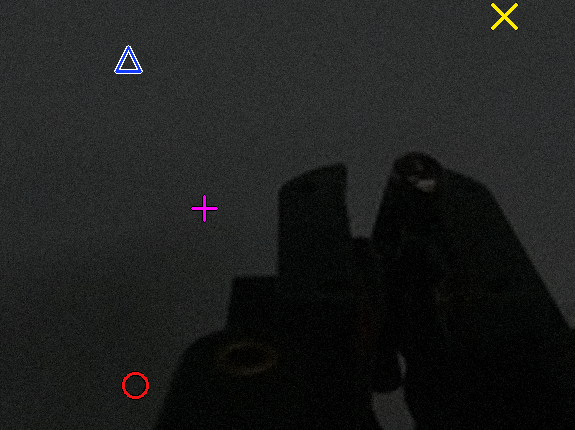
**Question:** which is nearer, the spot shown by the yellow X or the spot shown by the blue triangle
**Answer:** the spot shown by the blue triangle

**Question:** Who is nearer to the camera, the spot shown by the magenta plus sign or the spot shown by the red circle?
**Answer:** the spot shown by the red circle

